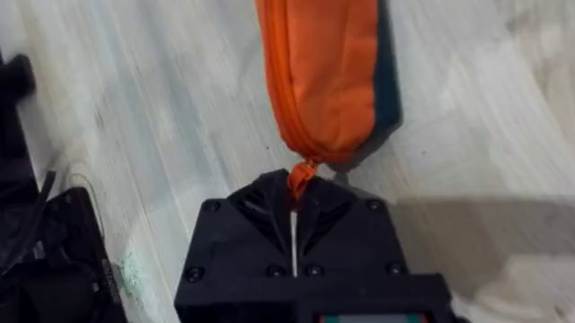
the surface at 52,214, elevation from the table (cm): 1.5
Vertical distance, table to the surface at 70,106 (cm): 0.0
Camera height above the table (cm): 23.9
